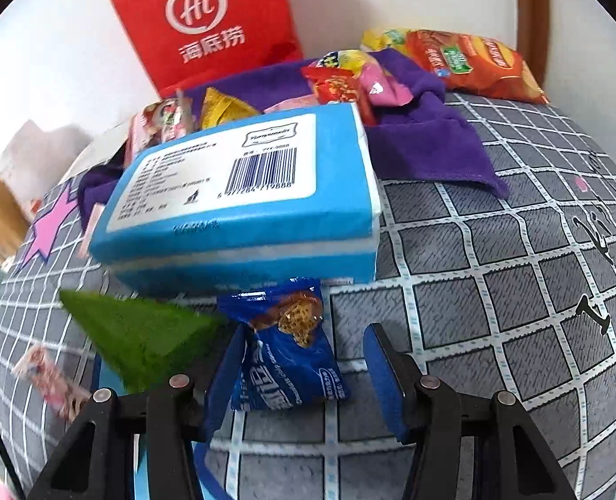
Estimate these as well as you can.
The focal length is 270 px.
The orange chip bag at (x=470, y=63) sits 220 millimeters from the camera.
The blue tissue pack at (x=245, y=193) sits 104 millimeters from the camera.
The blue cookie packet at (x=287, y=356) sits 104 millimeters from the camera.
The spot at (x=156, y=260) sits 120 millimeters from the camera.
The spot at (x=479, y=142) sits 142 millimeters from the camera.
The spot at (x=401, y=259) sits 139 millimeters from the camera.
